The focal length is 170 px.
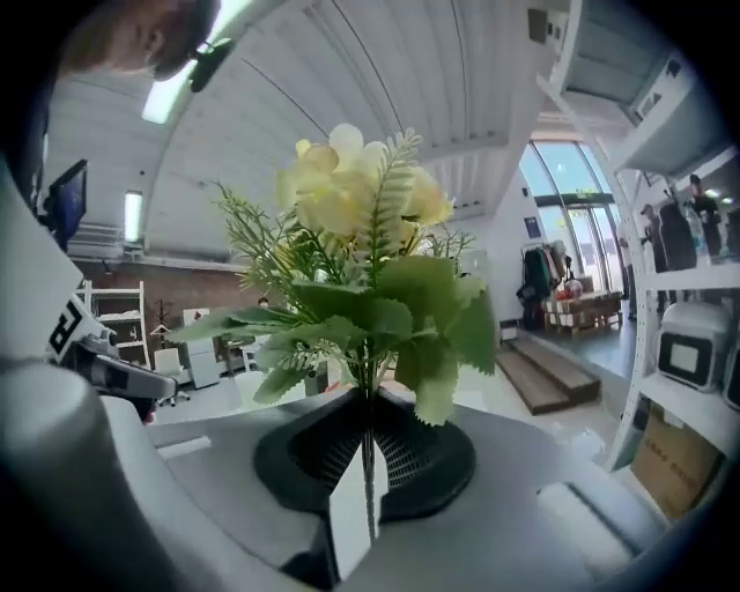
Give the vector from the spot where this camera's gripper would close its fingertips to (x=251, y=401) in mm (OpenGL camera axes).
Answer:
(-232, -152, -179)

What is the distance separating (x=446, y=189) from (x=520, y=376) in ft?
9.723

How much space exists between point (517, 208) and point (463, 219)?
3.980 ft

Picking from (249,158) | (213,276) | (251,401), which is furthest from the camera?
(213,276)

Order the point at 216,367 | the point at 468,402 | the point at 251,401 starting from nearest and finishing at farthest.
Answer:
the point at 251,401, the point at 468,402, the point at 216,367

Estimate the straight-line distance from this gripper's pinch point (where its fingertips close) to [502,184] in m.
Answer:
3.302

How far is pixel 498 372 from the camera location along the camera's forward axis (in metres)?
1.850

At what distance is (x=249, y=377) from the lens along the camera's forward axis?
30.9cm

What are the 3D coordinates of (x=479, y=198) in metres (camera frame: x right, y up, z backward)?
(2.180, 2.037, -2.837)

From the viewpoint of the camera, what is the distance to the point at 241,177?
159.3cm

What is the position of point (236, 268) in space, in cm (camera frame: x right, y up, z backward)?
(-314.9, 76.2, -353.0)

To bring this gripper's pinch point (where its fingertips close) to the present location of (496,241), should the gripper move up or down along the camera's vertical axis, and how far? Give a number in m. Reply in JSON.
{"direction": "up", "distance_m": 1.259}

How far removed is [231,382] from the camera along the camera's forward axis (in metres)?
2.761

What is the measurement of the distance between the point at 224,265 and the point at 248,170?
259.4 cm

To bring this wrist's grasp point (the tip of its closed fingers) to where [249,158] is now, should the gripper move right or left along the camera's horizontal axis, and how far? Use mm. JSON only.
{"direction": "left", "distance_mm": 1323}

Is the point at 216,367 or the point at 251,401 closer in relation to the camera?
the point at 251,401

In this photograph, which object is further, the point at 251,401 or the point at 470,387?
the point at 470,387

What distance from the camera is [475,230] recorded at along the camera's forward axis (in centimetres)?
315.2

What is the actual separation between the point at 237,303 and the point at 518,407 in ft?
17.732

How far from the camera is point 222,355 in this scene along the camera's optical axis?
321.3 cm

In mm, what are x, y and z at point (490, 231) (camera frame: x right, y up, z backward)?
(2480, 1412, -3010)

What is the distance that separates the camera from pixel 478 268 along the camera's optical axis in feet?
9.136

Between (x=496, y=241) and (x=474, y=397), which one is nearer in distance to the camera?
(x=474, y=397)

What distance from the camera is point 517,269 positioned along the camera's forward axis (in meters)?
2.773

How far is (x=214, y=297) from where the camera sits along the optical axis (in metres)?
3.270

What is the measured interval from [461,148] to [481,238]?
6.820 ft

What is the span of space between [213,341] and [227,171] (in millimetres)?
3465
